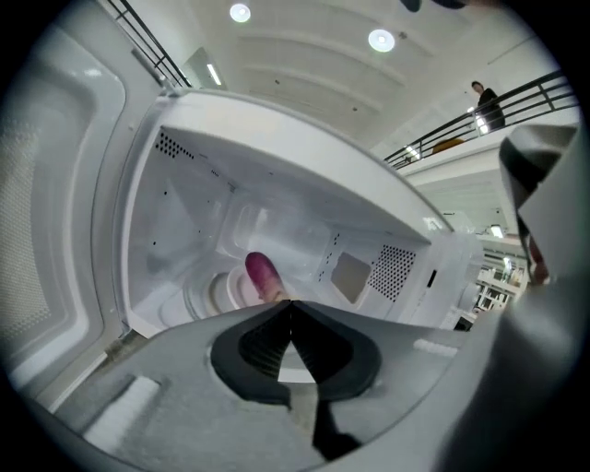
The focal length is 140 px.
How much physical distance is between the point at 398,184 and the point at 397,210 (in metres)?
0.023

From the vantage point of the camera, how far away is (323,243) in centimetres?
38.6

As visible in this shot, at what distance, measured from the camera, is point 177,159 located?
4.23 inches

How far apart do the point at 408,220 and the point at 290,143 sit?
12.6 cm

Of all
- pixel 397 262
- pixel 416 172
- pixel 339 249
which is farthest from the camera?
pixel 416 172

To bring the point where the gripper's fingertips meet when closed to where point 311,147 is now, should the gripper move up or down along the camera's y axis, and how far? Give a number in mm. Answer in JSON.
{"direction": "up", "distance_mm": 116}

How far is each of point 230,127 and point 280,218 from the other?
29.3 cm

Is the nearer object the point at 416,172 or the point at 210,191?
the point at 210,191

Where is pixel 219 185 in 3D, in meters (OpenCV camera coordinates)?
(-0.148, -0.099, 0.252)

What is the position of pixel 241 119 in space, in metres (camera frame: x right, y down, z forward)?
(-0.037, -0.083, 0.079)

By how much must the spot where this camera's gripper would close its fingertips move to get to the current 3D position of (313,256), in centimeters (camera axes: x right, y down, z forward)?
(5.0, 0.9, 27.9)

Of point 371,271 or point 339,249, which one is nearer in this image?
point 371,271

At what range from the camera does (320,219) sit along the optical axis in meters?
0.375

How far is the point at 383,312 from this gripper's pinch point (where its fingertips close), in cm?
12.3

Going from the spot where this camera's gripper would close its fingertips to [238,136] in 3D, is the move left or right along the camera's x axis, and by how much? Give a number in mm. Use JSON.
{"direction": "left", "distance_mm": 47}

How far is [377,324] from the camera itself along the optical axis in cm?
6.5

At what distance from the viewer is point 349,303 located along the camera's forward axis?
0.710 ft

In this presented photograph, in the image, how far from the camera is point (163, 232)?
0.145 meters

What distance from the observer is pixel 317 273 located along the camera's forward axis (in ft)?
1.254

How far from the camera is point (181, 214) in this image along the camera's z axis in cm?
17.8

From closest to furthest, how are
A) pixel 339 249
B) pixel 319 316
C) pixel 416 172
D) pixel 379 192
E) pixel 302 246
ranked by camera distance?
pixel 319 316, pixel 379 192, pixel 339 249, pixel 302 246, pixel 416 172

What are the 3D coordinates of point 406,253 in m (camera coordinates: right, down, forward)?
(0.144, 0.023, 0.149)

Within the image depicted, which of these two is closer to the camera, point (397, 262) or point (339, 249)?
point (397, 262)

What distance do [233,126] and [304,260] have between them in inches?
13.82

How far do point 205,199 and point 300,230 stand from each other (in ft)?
0.792

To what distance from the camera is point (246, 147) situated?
0.285 ft

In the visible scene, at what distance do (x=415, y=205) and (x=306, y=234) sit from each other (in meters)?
0.286
